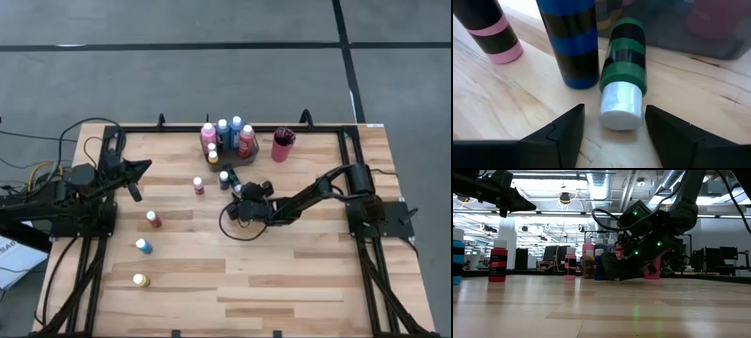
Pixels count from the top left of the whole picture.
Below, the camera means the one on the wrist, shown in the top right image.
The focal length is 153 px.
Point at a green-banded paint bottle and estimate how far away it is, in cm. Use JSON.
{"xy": [623, 65], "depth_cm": 10.0}
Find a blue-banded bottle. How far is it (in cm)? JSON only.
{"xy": [571, 46], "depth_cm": 9.5}
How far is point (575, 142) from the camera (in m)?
0.08
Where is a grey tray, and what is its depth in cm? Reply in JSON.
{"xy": [676, 32], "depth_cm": 14.3}
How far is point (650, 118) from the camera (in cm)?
9.7
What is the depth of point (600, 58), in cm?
15.7
